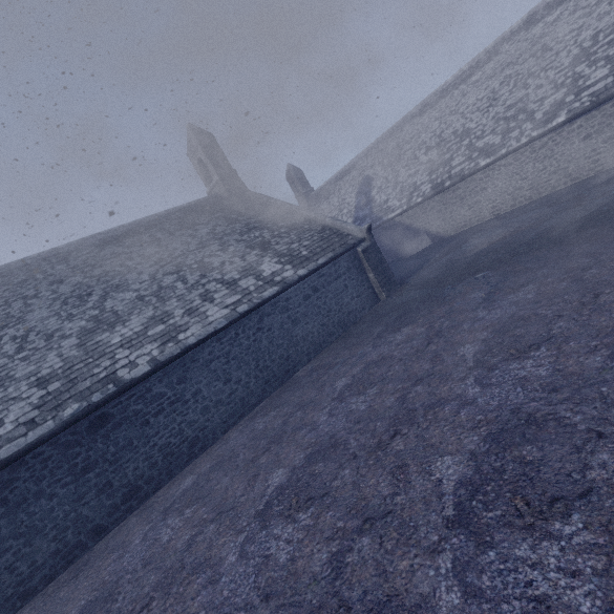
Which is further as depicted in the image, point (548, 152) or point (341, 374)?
point (548, 152)

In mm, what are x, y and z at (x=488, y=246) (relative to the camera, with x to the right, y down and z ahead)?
(7584, -2537, 14346)

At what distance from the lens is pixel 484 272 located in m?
11.4

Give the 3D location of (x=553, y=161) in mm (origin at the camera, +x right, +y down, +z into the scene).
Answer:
(12072, -7142, 16963)

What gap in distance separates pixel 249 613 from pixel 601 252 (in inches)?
395

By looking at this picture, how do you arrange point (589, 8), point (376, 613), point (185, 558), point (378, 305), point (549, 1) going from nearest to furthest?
point (376, 613) → point (185, 558) → point (378, 305) → point (589, 8) → point (549, 1)

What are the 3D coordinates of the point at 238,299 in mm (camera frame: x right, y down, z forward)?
(-2412, -248, 11724)

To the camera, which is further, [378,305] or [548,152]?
[548,152]

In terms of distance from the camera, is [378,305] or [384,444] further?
[378,305]

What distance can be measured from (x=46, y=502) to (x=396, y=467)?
799cm

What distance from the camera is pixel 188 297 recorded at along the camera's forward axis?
38.4 feet

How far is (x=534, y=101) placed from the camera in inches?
692

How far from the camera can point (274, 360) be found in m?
11.7

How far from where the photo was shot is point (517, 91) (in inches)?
737

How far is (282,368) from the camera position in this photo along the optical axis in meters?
11.8

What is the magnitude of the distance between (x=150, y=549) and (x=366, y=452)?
471cm

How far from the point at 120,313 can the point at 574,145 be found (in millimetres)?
20905

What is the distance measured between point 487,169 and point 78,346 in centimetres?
2101

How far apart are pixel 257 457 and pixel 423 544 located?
470 centimetres

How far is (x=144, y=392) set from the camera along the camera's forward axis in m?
9.12

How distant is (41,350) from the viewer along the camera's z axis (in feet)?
31.4

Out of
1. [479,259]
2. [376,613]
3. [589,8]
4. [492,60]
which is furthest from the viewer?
[492,60]

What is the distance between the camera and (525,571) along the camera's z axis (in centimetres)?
299
